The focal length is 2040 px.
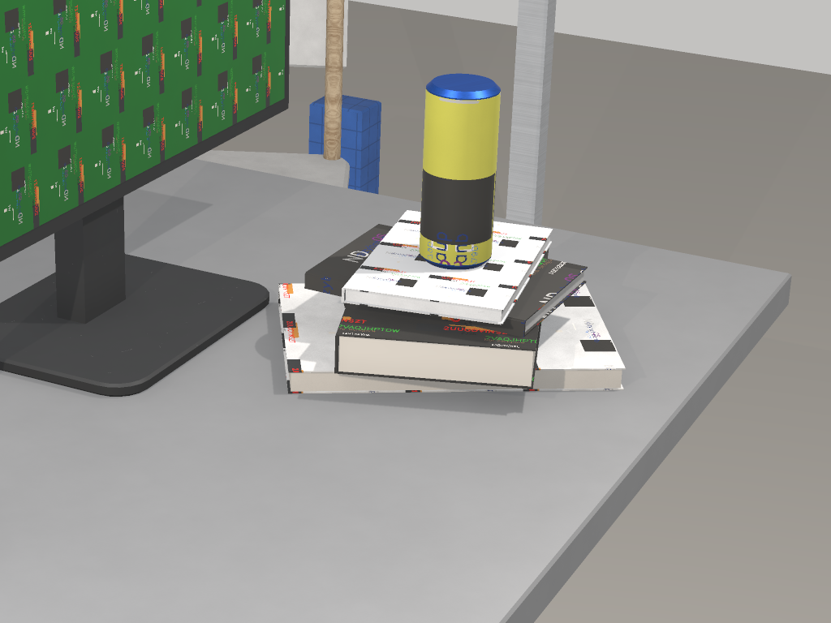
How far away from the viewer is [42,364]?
1445 mm

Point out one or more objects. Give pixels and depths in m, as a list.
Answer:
- book (445,289): 1.442 m

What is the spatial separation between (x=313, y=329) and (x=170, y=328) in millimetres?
107

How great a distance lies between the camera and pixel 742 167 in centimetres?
483.1

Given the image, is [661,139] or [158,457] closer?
[158,457]

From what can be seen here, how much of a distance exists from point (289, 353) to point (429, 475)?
7.12 inches

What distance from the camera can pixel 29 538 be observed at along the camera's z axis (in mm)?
1237

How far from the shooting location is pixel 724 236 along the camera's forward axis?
4.395 m

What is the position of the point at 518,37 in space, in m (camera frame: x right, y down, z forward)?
(0.187, -0.495, 3.690)

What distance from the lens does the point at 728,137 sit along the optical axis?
16.544 ft

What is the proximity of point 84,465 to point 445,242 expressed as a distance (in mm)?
312

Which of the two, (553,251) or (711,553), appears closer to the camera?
(553,251)

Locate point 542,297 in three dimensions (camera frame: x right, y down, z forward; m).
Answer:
(0.091, -0.010, 1.465)

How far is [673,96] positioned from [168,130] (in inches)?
154.27

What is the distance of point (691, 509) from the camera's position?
10.641 ft

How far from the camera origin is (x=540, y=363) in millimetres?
1461

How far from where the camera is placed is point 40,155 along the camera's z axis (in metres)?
1.399

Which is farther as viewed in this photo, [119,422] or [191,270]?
[191,270]
